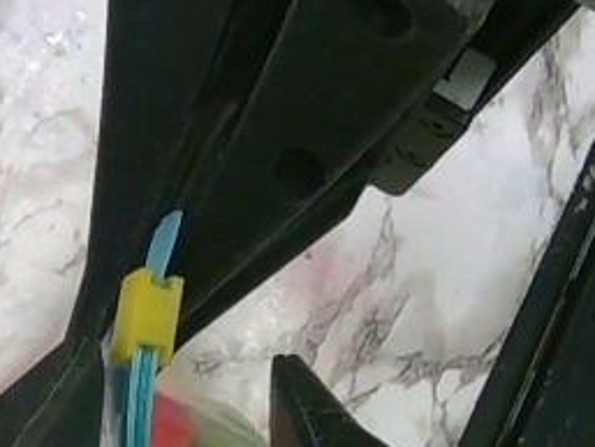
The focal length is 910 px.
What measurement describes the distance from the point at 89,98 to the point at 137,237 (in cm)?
25.2

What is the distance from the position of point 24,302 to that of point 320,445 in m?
0.285

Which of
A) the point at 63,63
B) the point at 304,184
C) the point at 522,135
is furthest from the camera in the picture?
the point at 522,135

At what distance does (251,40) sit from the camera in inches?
5.19

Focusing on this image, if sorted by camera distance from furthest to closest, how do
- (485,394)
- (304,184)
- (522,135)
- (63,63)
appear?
1. (522,135)
2. (485,394)
3. (63,63)
4. (304,184)

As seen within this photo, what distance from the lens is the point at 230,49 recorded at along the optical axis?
5.17 inches

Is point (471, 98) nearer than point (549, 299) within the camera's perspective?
Yes

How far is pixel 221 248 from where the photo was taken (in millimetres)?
149

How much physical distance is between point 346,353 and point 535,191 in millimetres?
134

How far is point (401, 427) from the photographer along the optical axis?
41.6 centimetres

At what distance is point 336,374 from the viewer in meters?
0.409

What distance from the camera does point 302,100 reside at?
127 millimetres

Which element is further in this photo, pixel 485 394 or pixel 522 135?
pixel 522 135

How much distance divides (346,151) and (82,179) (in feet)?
0.882

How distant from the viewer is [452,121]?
0.525 ft

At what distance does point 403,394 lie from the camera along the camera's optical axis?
1.375ft

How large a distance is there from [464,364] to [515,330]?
0.034 metres

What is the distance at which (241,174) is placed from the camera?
13.9 cm

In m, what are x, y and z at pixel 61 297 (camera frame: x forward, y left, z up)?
(0.369, 0.098, -0.031)

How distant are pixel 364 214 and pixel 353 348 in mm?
63

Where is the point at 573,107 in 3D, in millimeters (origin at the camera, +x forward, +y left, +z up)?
(484, -141, 59)

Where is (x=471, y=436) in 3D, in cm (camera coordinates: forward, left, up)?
(42.9, -8.1, -10.0)
